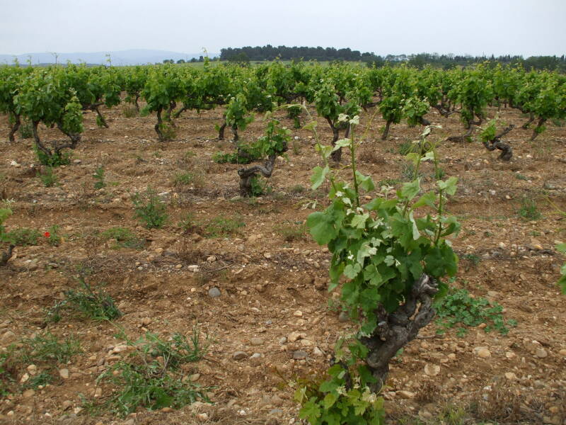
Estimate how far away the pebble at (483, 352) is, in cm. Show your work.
Edges: (473, 352), (490, 352)
Real size ≈ 14.6 cm
Apparent size = 490 - 473 = 17 px
Focal length ≈ 440 px
Distance = focal length · real size / apparent size = 440 · 14.6 / 17 = 377.9 cm
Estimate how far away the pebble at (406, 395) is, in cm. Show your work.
Edges: (395, 392), (415, 396)
Real size ≈ 14.7 cm
Apparent size = √((415 - 395)² + (396 - 392)²) = 20 px
Distance = focal length · real size / apparent size = 440 · 14.7 / 20 = 323.4 cm
